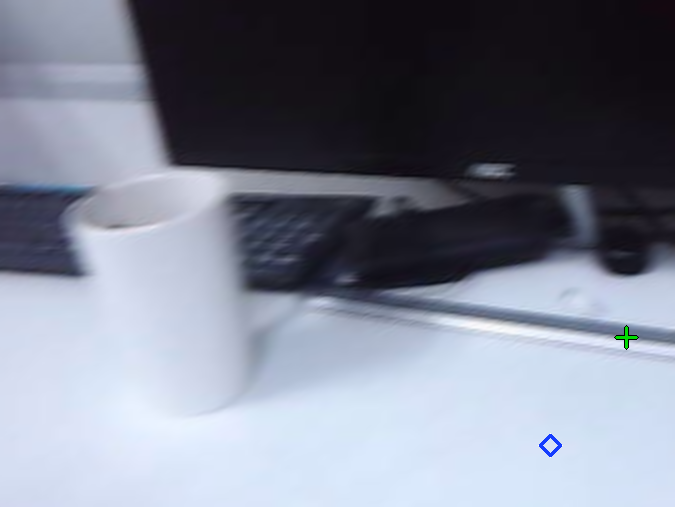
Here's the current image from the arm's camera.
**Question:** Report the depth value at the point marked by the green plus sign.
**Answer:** 49.9 centimeters

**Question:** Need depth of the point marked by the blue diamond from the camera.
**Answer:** 43.4 centimeters

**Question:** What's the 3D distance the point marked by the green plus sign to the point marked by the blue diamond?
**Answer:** 10.3 centimeters

